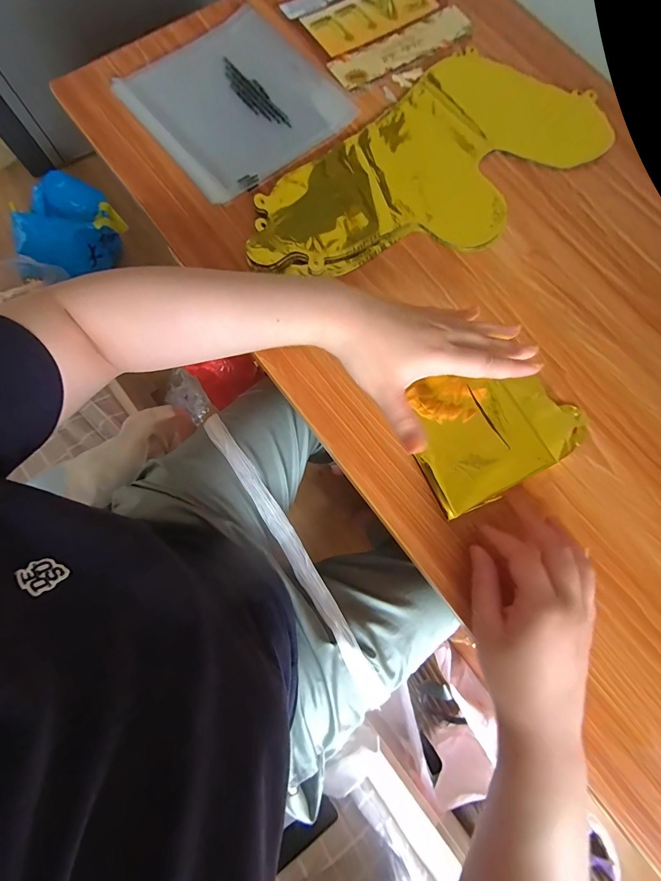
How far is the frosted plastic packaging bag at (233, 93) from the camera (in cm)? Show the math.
Endpoints: (160, 146), (302, 56)
True size ~ 19.2 cm
Apparent size = sqrt((302 - 160)**2 + (146 - 56)**2) = 168 px
Focal length ~ 350 px
Distance = focal length * true size / apparent size = 350 * 19.2 / 168 = 40.0 cm
